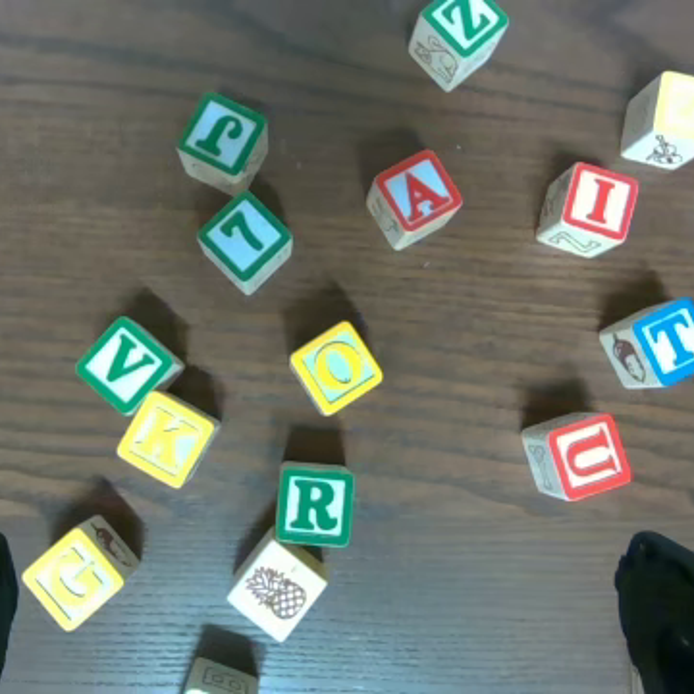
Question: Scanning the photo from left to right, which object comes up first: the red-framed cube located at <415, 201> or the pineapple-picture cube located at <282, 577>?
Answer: the pineapple-picture cube

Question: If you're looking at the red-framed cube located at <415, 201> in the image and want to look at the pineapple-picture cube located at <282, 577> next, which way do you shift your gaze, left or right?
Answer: left

